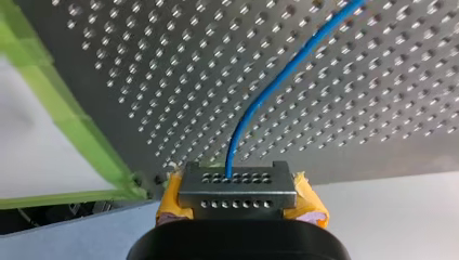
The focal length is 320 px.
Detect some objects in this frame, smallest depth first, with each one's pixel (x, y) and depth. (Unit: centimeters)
1. green tape: [18, 42]; 28.3 cm
2. perforated metal sheet: [165, 81]; 30.3 cm

